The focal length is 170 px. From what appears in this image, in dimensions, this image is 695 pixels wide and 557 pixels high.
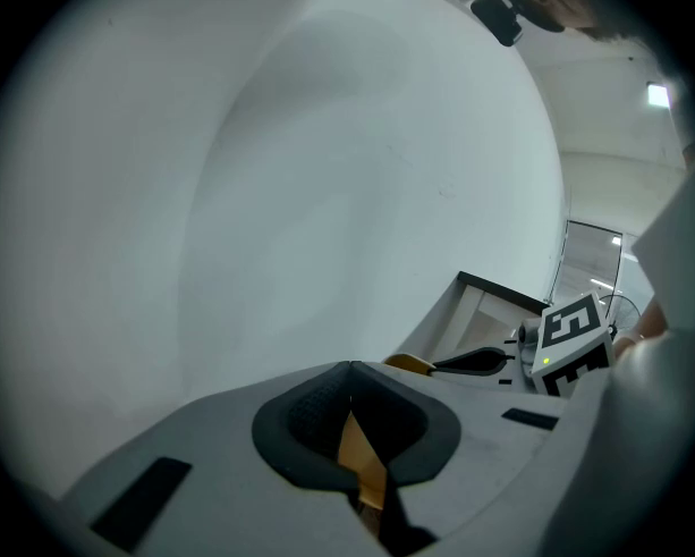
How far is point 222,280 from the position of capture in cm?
22.6

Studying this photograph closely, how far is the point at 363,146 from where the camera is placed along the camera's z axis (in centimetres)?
24.5

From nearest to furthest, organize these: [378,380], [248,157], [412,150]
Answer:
1. [378,380]
2. [248,157]
3. [412,150]

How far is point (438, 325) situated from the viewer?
0.468 metres

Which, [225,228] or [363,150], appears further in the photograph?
[363,150]

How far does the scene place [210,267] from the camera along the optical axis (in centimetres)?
21.3

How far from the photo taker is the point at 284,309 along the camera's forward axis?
0.276m

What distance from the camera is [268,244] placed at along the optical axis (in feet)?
0.782

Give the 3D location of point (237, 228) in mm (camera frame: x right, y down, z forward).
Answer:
(-157, -72, 215)

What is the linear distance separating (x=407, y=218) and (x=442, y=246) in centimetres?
13.3

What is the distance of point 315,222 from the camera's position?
25.6cm

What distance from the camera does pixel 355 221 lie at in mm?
279

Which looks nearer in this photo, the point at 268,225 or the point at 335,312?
the point at 268,225

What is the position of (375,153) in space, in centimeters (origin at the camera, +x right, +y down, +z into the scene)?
(4.8, -21.6, 25.6)

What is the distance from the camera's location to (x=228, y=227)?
0.210m

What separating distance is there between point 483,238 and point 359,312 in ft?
1.504

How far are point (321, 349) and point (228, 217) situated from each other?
28.6 cm

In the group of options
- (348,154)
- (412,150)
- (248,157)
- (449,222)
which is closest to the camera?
(248,157)

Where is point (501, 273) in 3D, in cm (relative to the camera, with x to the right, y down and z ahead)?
(64.0, -2.1, 56.8)

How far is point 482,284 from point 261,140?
1.827 ft

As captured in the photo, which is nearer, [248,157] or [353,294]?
[248,157]

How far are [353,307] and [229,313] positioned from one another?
8.62 inches

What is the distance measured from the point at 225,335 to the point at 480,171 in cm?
71.7
